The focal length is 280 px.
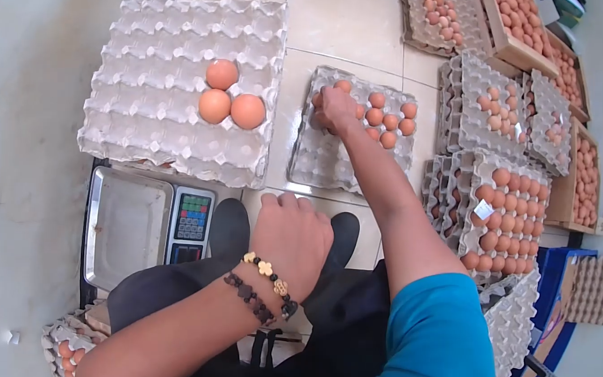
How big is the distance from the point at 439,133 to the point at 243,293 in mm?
754

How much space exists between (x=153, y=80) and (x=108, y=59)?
0.100 meters

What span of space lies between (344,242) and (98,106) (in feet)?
1.993

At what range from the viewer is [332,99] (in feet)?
1.805

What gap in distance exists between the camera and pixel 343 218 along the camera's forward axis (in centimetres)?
70.8

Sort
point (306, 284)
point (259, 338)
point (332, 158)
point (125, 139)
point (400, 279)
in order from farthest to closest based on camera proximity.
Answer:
point (332, 158), point (259, 338), point (125, 139), point (400, 279), point (306, 284)

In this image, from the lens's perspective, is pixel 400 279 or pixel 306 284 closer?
pixel 306 284

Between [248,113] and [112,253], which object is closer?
[248,113]

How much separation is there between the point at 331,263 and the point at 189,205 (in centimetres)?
36.3

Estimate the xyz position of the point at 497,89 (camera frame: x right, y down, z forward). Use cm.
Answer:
(61.1, -27.0, 64.1)

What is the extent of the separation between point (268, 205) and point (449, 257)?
20.7 cm

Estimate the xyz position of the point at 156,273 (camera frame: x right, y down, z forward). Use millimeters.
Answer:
(-161, 101, 273)

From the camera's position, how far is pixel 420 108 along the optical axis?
0.768 metres

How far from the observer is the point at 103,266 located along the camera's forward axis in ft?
1.817

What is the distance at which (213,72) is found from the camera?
316 mm

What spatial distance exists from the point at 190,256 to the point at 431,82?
2.885 ft

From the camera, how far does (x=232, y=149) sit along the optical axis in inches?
14.53

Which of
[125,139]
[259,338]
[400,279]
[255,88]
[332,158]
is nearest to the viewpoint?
[400,279]

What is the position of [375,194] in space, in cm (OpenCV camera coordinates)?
(10.8, 1.0, 39.2)

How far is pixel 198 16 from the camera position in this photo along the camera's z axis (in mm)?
348

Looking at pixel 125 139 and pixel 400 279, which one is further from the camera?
pixel 125 139

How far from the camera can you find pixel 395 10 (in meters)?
0.769

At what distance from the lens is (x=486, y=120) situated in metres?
0.637
